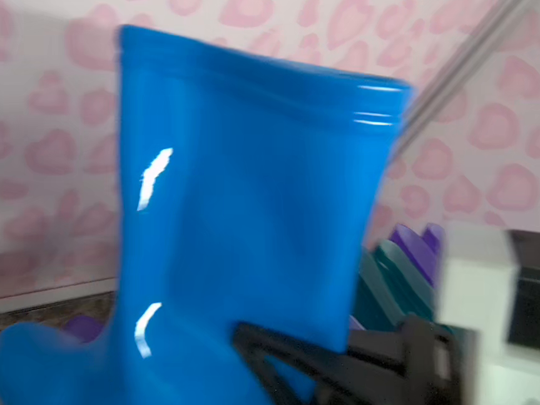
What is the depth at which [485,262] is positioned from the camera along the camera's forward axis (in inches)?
6.12

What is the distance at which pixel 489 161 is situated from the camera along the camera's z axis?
0.79 meters

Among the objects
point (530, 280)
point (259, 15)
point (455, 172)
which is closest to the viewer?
point (530, 280)

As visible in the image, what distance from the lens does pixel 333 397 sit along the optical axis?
210 millimetres

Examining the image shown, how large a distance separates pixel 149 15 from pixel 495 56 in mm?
610

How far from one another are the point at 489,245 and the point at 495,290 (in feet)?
0.05

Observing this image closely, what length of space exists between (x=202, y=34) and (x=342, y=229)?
1.078 ft

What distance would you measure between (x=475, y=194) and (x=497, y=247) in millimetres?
695

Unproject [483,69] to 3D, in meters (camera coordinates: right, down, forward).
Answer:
(0.345, -0.210, 0.778)

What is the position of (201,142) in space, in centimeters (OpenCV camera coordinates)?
(-3.5, -2.8, 20.2)

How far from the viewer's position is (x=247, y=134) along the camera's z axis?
0.624 ft

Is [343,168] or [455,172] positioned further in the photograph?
[455,172]

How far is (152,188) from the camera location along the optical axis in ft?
0.68

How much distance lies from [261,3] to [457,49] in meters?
0.45

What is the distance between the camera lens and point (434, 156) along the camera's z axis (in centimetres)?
83.9

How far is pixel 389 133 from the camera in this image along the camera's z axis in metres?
0.17

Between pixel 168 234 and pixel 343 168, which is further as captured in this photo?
pixel 168 234

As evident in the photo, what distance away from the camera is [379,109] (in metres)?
0.16

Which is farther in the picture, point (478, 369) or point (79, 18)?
point (79, 18)

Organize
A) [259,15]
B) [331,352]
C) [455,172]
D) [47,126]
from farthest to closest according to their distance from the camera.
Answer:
[455,172], [259,15], [47,126], [331,352]

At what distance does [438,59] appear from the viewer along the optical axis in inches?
30.02

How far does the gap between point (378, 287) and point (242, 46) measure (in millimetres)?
301

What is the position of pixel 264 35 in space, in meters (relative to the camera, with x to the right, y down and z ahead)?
(-0.010, -0.184, 0.497)
